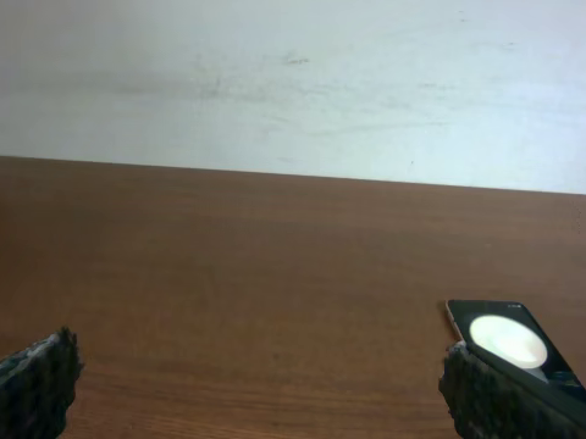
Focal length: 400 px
What's the distance to pixel 399,188 from the camera position? Measure in millimetres.
=> 603mm
Depth estimate for pixel 231,360, please. Measure in millimetres.
=> 307mm
Tell me the distance from the camera to pixel 446,54. Measure in millimetres.
=> 537mm
Report the depth value at pixel 219,49. Measure in millimetres.
=> 551mm
